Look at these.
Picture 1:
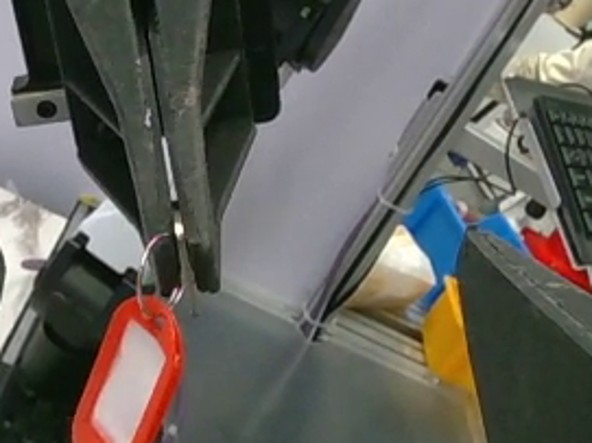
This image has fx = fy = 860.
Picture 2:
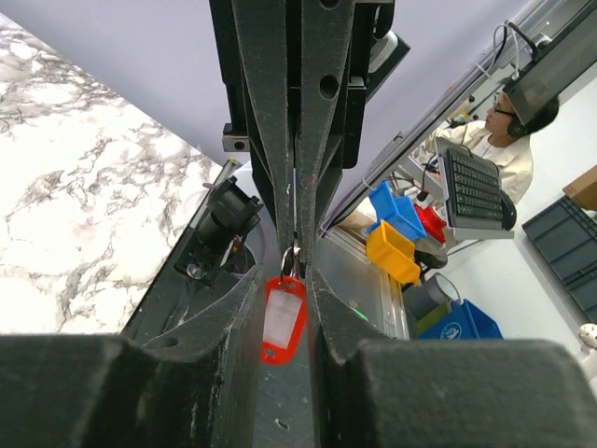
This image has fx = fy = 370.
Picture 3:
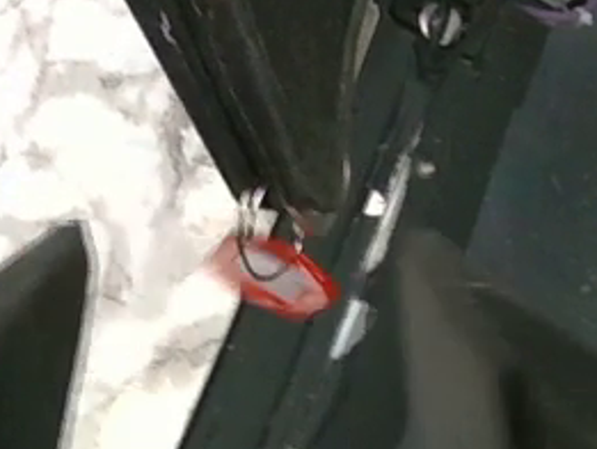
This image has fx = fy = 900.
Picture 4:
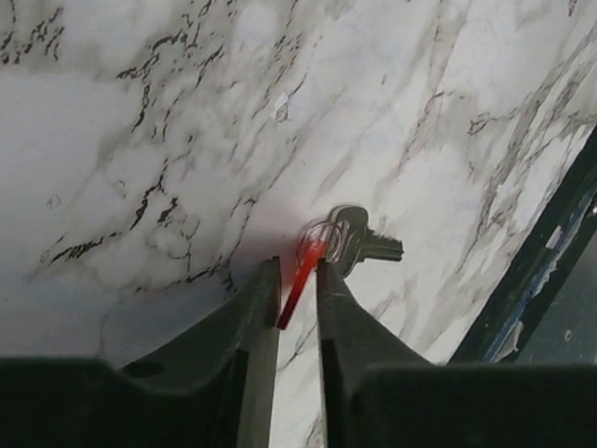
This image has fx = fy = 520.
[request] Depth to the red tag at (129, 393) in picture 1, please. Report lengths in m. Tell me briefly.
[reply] I'd say 0.181 meters.
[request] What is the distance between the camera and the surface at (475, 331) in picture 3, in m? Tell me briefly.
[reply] Looks like 0.101 meters.
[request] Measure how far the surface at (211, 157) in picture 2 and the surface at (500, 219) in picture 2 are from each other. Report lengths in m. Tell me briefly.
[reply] I'd say 0.714 meters.
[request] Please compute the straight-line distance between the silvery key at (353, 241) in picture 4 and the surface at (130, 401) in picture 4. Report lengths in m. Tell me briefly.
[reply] approx 0.135 meters
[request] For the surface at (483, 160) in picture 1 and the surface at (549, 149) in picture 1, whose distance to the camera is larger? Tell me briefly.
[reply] The surface at (483, 160) in picture 1, I'd say.
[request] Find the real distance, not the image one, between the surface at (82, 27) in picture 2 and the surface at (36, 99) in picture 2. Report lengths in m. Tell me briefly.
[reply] Around 0.236 meters, point to point.
